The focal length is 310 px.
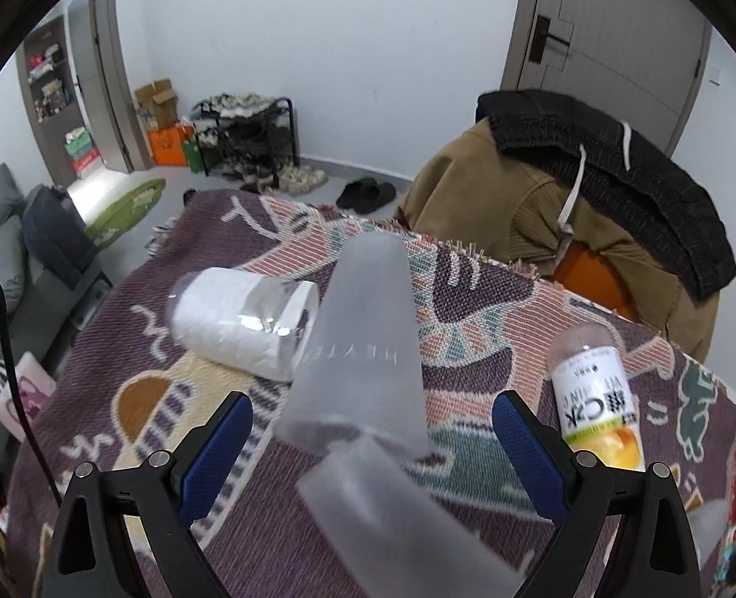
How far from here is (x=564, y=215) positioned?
353mm

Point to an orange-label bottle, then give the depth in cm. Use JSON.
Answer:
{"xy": [595, 390], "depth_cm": 16.1}

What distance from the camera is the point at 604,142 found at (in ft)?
0.993

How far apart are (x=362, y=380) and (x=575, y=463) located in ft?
0.328

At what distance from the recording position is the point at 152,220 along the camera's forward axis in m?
1.496

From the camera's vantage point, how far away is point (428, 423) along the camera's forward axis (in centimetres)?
20.3

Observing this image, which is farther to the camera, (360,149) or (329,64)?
(360,149)

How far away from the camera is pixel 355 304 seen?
7.07 inches

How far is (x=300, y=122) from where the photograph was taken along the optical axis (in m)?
1.512

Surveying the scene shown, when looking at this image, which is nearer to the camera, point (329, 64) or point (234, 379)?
point (234, 379)

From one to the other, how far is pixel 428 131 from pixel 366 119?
32.5 centimetres

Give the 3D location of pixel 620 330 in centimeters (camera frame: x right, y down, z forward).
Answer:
(23.8, 2.8, 21.6)

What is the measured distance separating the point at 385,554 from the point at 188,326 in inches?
7.14

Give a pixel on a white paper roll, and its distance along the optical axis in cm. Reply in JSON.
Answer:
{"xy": [237, 314], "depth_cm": 17.9}

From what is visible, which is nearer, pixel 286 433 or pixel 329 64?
pixel 286 433

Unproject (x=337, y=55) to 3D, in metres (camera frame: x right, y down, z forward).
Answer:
(-0.151, -1.185, 1.135)

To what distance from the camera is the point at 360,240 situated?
0.230m

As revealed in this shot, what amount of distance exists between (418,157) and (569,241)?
1253mm

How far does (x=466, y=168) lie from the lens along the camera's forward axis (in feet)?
1.282
